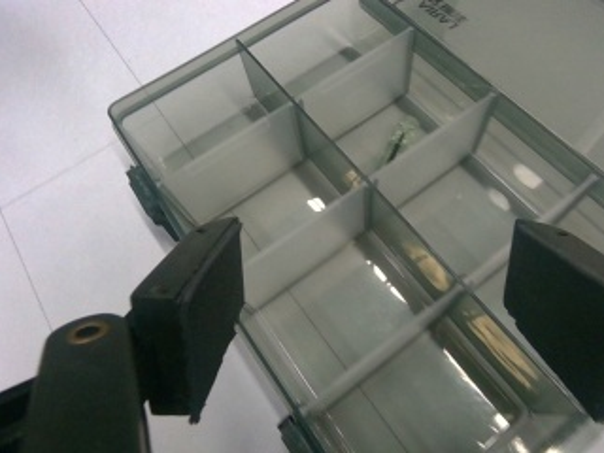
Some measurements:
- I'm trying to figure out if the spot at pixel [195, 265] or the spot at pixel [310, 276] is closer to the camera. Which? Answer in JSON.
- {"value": "spot at pixel [195, 265]"}
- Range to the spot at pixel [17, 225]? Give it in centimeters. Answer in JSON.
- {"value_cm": 21.2}
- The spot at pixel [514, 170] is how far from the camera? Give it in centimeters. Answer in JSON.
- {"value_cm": 18.3}
